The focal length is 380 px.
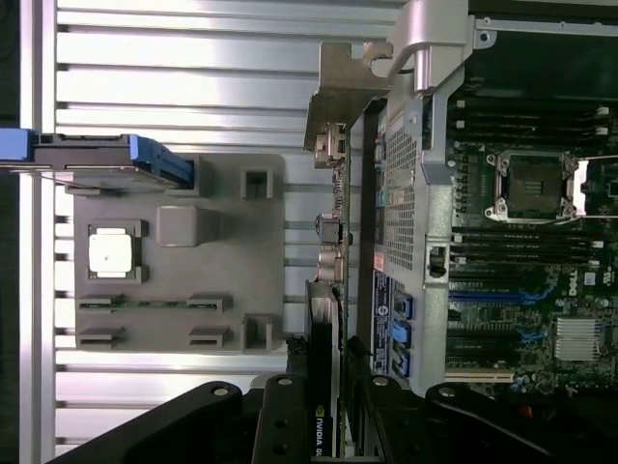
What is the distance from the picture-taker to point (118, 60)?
1.307ft

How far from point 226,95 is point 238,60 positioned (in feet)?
0.127

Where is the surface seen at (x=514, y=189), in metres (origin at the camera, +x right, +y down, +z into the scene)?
(0.215, -0.048, 0.394)

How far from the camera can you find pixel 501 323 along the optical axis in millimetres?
399

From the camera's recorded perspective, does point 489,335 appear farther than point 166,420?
Yes

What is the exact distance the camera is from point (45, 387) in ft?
1.336

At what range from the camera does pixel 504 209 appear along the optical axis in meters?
0.390

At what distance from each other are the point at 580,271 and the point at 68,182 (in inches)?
19.96

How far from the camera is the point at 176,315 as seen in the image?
1.311 feet

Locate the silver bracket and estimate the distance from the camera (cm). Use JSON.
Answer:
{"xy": [343, 96], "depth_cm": 12.1}

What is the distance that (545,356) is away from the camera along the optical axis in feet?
1.319

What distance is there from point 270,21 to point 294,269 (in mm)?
263

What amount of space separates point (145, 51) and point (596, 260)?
1.723ft

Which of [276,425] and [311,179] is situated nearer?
[276,425]

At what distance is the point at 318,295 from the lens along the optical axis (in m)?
0.147

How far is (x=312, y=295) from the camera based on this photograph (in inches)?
5.82

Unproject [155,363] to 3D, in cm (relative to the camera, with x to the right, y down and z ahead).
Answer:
(-16.5, 13.8, 41.0)

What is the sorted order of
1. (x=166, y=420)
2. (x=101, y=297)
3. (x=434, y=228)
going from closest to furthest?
1. (x=166, y=420)
2. (x=434, y=228)
3. (x=101, y=297)
